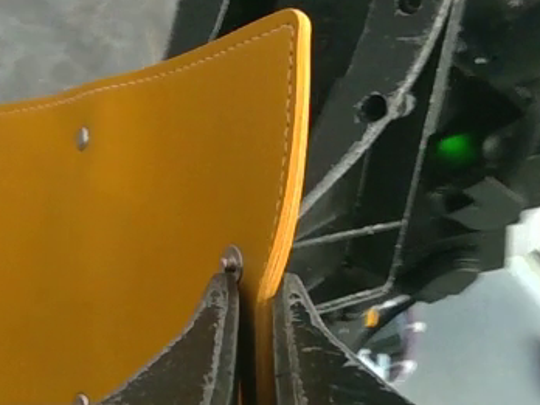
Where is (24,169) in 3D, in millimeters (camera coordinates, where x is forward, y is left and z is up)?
(190, 70, 9)

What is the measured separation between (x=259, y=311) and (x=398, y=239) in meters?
0.105

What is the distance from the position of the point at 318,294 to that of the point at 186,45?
0.091 metres

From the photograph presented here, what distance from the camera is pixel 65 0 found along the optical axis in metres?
0.423

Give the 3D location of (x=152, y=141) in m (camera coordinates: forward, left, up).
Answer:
(0.164, 0.029, 0.015)

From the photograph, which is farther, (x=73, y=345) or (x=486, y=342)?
(x=486, y=342)

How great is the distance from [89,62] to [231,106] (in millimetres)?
296

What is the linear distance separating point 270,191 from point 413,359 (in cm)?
44.3

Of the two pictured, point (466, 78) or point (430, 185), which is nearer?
point (466, 78)

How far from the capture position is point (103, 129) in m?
0.176

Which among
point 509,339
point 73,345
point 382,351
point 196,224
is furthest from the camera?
point 509,339

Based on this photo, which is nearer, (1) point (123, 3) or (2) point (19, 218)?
(2) point (19, 218)

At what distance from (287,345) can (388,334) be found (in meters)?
0.454

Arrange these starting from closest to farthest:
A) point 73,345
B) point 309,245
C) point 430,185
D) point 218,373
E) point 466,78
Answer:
point 218,373
point 73,345
point 309,245
point 466,78
point 430,185

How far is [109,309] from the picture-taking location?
164mm

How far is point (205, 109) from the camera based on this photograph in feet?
0.499

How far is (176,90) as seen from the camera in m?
0.160

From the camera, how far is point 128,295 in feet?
0.529

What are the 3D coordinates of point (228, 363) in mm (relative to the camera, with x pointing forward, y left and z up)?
(96, 6, -23)

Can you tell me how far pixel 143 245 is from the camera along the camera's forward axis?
0.527 ft

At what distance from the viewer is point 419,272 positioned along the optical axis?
16.66 inches

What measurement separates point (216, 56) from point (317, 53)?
7.2 cm

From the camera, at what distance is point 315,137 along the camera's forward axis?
187 mm
